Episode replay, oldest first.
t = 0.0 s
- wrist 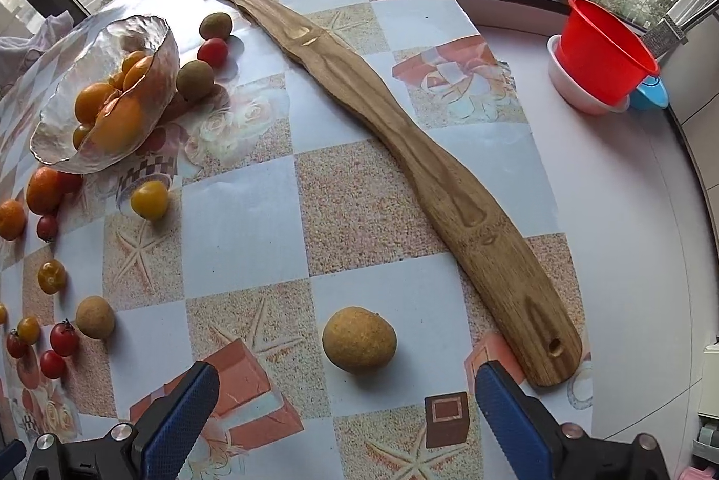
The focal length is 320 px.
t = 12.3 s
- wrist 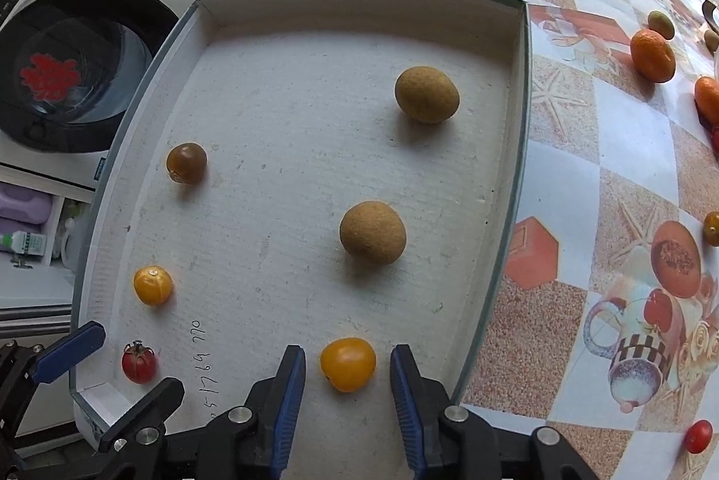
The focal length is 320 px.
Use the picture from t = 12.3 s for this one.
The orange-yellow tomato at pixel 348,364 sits 4.6 in from the camera.
